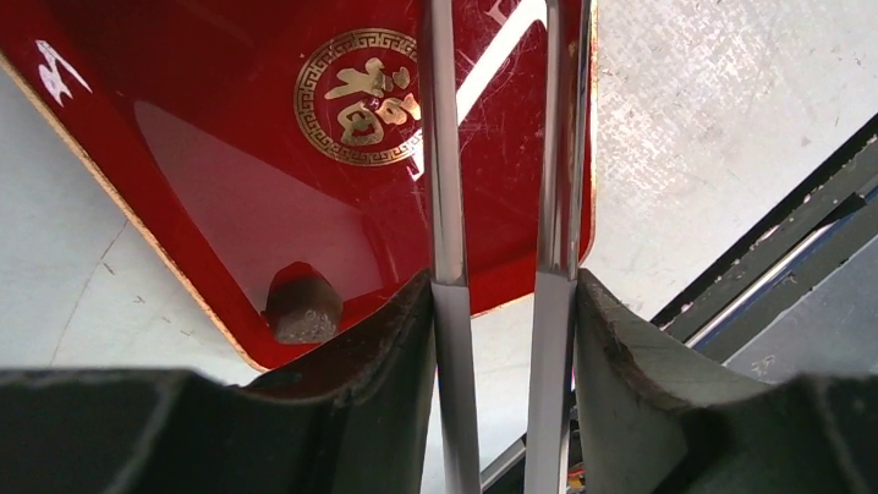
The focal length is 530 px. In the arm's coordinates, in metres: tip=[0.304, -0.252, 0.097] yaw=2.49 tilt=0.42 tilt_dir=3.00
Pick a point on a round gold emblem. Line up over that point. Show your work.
Round gold emblem: pixel (356, 109)
Going straight down, the gripper lands at: (505, 276)
Offset right in the image ≈ -0.025 m
Offset up in the image ≈ 0.015 m
Image right, in the arm's axes = (cos(yaw), sin(yaw)) = (cos(2.49), sin(2.49)) = (-0.795, 0.606)
Image up, in the arm's axes = (-sin(yaw), cos(yaw)) = (-0.606, -0.795)
Move = offset right × image right + offset up × image up = -0.025 × (-0.795, 0.606) + 0.015 × (-0.606, -0.795) = (0.011, -0.027) m
Target = tip + move = (0.304, -0.252) + (0.011, -0.027) = (0.315, -0.279) m
Length of the move = √(0.011² + (-0.027)²) = 0.029 m
Lined up before moving (within 0.02 m)? 0.029 ≥ 0.02, so no
